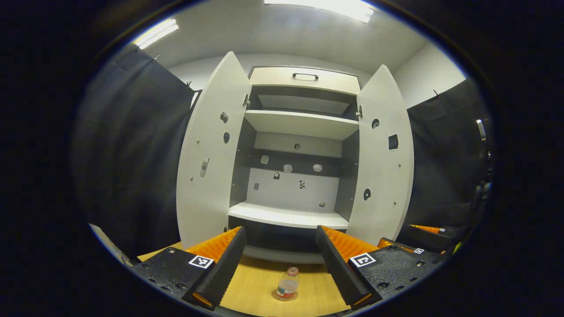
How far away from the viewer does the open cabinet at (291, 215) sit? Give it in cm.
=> 52.9 cm
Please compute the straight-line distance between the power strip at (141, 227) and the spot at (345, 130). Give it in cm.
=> Not visible
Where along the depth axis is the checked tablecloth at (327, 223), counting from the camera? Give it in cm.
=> No checked tablecloth in view
